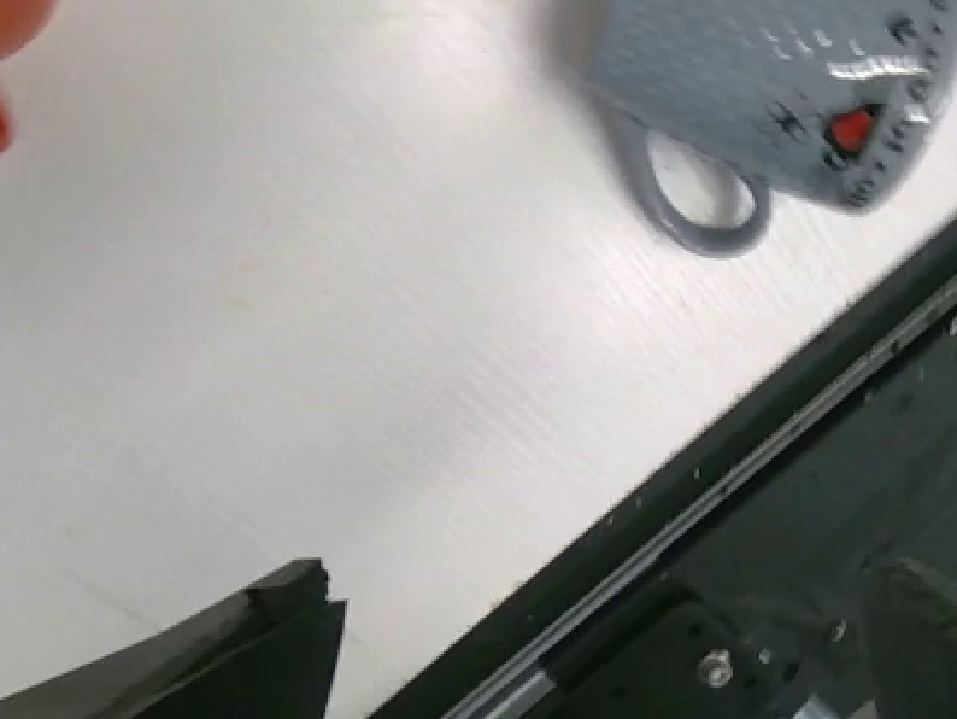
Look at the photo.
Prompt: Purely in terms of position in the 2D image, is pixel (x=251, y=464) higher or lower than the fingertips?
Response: Higher

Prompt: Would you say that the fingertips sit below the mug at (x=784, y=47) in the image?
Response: Yes

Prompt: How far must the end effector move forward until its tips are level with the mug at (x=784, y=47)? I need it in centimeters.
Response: 14.4 centimeters

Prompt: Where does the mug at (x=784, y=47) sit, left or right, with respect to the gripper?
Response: Right

